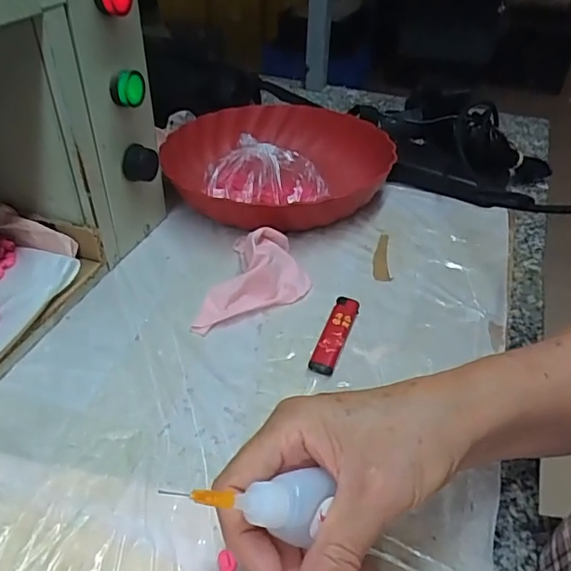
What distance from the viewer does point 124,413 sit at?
34.3 cm

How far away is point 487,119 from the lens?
1.953 ft

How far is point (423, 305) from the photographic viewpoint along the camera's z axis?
0.436 meters

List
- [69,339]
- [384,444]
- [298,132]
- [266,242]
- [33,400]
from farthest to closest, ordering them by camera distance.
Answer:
[298,132] > [266,242] > [69,339] > [33,400] > [384,444]

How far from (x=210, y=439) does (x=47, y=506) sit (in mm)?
98

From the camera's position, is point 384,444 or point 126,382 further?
point 126,382

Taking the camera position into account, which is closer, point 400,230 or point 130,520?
point 130,520

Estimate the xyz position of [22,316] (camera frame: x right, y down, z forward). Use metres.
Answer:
(-0.195, 0.023, 0.385)

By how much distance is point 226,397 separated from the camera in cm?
35.7

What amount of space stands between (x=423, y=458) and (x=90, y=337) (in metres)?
0.282

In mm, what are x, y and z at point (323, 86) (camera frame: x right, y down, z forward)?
(64, -339, 887)

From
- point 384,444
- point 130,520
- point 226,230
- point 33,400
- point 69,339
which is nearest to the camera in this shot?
point 384,444

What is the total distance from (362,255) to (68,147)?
26.6cm

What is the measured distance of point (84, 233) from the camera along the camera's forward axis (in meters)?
0.431

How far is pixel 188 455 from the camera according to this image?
1.054 ft

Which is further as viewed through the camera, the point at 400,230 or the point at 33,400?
the point at 400,230

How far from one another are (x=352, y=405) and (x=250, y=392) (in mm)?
143

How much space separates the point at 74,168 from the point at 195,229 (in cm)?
14.4

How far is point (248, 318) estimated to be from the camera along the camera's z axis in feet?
1.362

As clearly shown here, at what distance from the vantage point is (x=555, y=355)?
0.283 metres

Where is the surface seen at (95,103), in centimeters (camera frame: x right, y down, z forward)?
(-14.5, -13.8, 39.5)

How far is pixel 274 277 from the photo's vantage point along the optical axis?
1.421 ft

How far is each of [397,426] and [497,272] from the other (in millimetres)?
312
